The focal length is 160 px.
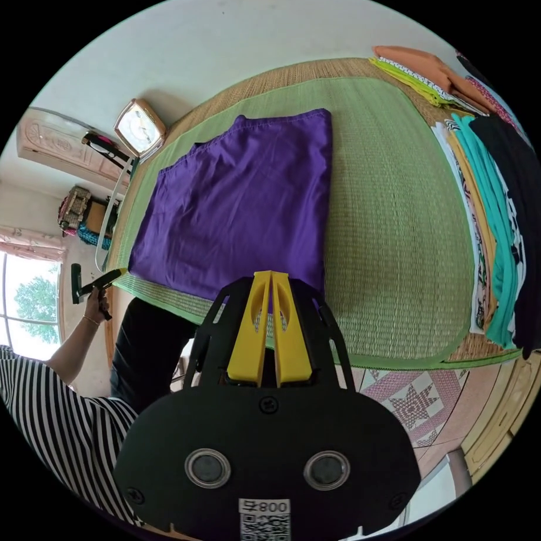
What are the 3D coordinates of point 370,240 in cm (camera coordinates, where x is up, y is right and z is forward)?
(4.0, 12.7, 18.6)

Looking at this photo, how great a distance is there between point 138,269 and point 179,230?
232mm

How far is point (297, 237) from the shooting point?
21.7 centimetres

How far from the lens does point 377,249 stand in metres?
0.18

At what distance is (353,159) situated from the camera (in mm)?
210

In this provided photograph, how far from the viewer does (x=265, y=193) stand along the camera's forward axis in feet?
0.84

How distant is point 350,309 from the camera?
180mm

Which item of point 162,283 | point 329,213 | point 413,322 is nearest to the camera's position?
point 413,322

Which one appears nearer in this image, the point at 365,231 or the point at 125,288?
the point at 365,231

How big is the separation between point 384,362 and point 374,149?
0.32 m

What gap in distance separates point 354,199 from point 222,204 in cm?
22.9

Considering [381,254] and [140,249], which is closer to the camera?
[381,254]

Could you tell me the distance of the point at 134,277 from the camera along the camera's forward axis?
449 millimetres

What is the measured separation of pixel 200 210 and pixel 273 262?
8.24 inches

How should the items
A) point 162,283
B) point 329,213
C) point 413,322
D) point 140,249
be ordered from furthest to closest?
point 140,249 > point 162,283 > point 329,213 > point 413,322

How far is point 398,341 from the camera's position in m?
0.15

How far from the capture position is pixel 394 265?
0.17m

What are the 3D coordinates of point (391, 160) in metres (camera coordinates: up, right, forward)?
(0.176, 0.190, 0.184)

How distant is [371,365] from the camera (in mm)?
157

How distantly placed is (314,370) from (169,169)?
65.8 centimetres

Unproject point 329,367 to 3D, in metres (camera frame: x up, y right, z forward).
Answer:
(-0.040, 0.025, 0.059)

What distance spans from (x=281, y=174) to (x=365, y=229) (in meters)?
0.16

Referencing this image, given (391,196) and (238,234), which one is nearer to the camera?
(391,196)
